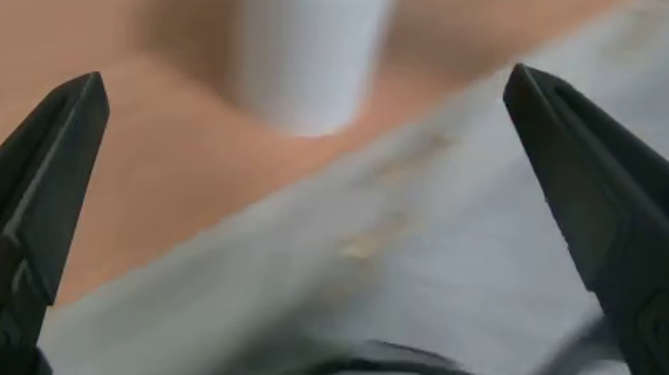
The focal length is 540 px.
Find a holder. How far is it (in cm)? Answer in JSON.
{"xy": [304, 120], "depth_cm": 56.3}
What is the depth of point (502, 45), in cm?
71.7
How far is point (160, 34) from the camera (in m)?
0.671
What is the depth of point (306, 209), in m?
0.673
